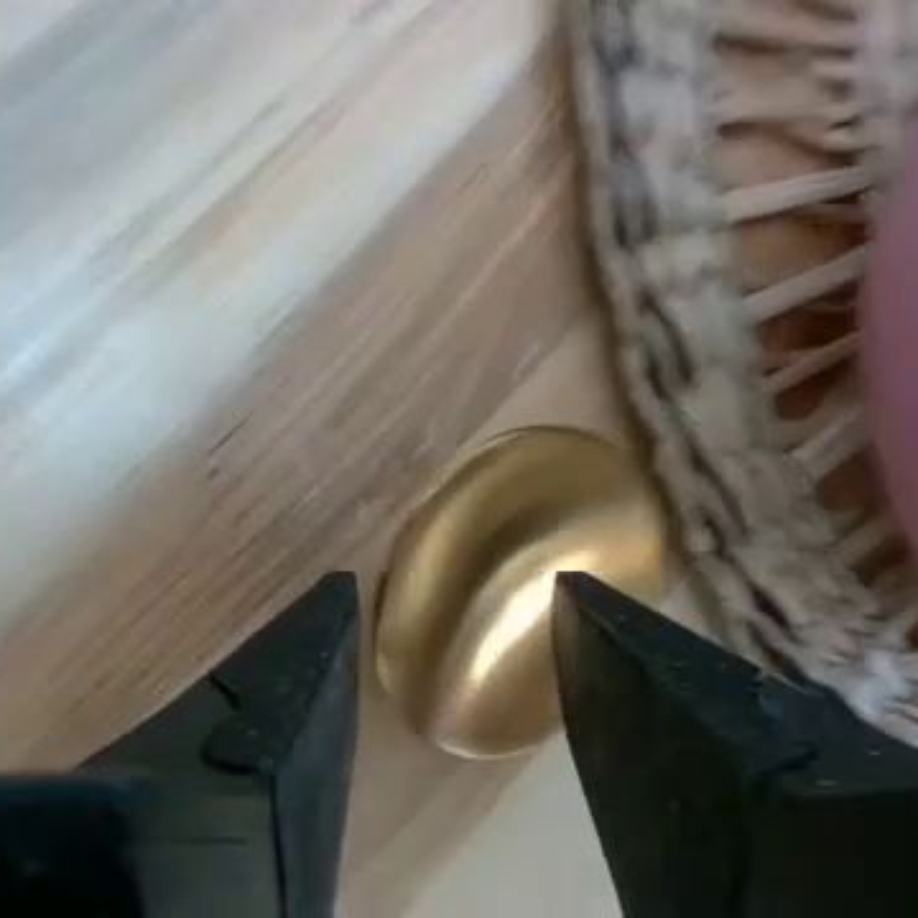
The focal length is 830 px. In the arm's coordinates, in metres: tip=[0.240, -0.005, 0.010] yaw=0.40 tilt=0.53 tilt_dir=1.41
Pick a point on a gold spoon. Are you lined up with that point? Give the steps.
Gold spoon: at (536, 511)
Where the gripper would land: (421, 605)
Offset right in the image ~ 0.019 m
Offset up in the image ~ 0.015 m
Image right, in the arm's axes = (cos(yaw), sin(yaw)) = (cos(0.40), sin(0.40)) = (0.921, 0.389)
Image up, in the arm's axes = (-sin(yaw), cos(yaw)) = (-0.389, 0.921)
Move = offset right * image right + offset up * image up = 0.019 * (0.921, 0.389) + 0.015 * (-0.389, 0.921) = (0.012, 0.021) m
Target = tip + move = (0.240, -0.005) + (0.012, 0.021) = (0.252, 0.016) m
Distance to move = sqrt(0.012**2 + 0.021**2) = 0.024 m
Lined up (within 0.02 m)? 0.024 >= 0.02, so no
